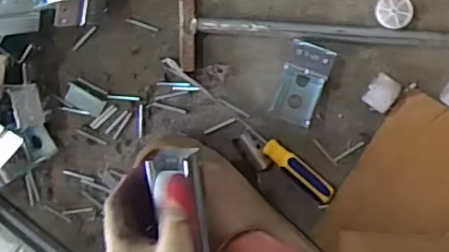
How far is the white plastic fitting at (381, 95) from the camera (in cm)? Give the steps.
Edge pixels: (392, 78), (370, 108)
Physical span ≈ 3.8 cm
Apparent span = √((392 − 370)² + (108 − 78)²) = 37 px
Focal length ≈ 570 px
Depth = focal length × physical span / apparent span = 570 × 3.8 / 37 = 58.5 cm
